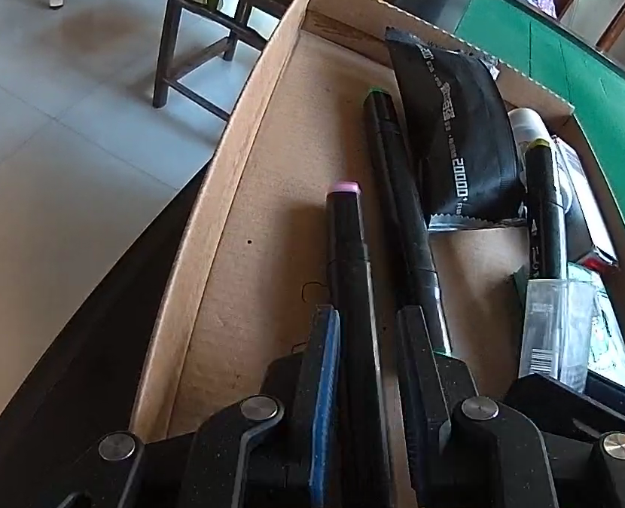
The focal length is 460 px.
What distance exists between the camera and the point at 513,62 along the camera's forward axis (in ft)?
1.282

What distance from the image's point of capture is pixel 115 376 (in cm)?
13.8

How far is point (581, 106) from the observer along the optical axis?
38.6cm

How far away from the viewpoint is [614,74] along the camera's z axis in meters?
0.513

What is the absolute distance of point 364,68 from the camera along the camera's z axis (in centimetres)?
25.4

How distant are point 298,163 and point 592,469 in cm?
16.0

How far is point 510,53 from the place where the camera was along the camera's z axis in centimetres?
40.2

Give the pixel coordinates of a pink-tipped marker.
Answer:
[363,398]

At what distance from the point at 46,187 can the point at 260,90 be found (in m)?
1.081

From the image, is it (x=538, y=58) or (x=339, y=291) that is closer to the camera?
(x=339, y=291)

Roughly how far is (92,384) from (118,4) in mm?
1882

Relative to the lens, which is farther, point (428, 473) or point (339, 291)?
point (339, 291)

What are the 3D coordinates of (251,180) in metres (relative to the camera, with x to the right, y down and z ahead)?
(-0.024, -0.029, 0.181)

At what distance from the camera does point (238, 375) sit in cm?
13.7

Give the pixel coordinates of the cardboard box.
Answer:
(220, 262)

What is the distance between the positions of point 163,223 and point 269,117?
7.0cm

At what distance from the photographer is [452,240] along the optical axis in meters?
0.197

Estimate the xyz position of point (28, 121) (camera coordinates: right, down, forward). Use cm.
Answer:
(-83.2, -35.4, 112.0)

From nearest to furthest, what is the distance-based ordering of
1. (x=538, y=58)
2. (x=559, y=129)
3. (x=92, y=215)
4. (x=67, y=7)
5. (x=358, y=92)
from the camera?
1. (x=358, y=92)
2. (x=559, y=129)
3. (x=538, y=58)
4. (x=92, y=215)
5. (x=67, y=7)
